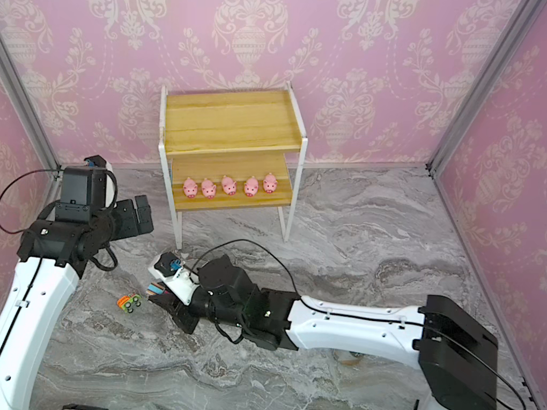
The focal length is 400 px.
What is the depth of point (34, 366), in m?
0.451
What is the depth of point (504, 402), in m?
0.814
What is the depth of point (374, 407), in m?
0.808
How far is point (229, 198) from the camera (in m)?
0.940
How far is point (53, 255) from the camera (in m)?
0.489
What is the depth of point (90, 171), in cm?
56.0
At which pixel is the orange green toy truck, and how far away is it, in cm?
(127, 304), 92.3 cm
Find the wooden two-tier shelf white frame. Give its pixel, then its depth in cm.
(219, 150), 79.7 cm
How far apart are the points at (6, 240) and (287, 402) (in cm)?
78.5
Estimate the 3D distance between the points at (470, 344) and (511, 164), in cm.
67.1
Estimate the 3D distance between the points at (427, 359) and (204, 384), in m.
0.520
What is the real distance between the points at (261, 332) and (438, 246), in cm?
68.9
